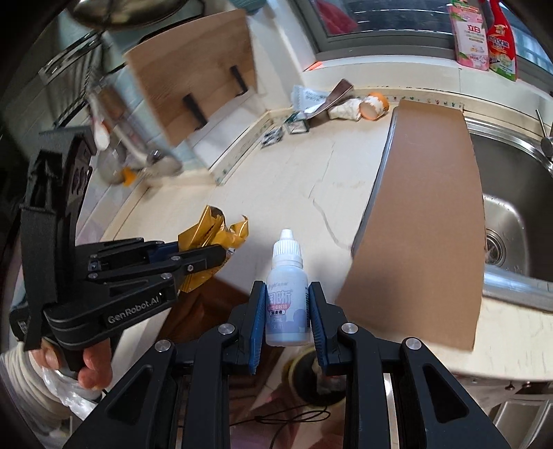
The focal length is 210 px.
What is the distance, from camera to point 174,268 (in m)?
0.127

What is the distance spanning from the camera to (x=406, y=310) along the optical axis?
0.182 meters

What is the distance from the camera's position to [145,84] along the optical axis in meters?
0.255

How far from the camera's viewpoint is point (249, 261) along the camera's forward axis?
0.327 metres

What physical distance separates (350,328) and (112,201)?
3.248 feet

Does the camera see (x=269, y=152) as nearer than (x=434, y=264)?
No

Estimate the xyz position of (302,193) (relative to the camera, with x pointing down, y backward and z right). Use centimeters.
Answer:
(-6.8, -36.1, 4.1)

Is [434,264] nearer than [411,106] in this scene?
Yes

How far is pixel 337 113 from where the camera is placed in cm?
44.1

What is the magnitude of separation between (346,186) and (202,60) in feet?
1.295

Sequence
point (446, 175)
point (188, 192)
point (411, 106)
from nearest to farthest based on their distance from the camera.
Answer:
1. point (446, 175)
2. point (411, 106)
3. point (188, 192)

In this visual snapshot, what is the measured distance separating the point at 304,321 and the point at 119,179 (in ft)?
2.482

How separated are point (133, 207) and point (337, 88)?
34.53 inches

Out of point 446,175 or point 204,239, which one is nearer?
point 204,239

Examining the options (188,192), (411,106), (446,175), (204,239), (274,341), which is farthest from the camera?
(188,192)

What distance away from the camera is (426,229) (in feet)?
0.688

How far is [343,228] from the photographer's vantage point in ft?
0.946

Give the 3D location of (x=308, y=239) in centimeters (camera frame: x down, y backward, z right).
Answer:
(0.8, -30.4, 4.2)

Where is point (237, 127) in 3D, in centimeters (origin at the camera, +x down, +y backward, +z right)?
(-28.5, -52.0, -11.1)

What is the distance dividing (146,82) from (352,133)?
1.385 ft

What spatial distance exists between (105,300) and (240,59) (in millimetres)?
562

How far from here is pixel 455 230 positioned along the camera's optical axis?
192 mm

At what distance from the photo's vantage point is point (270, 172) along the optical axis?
1.432 ft
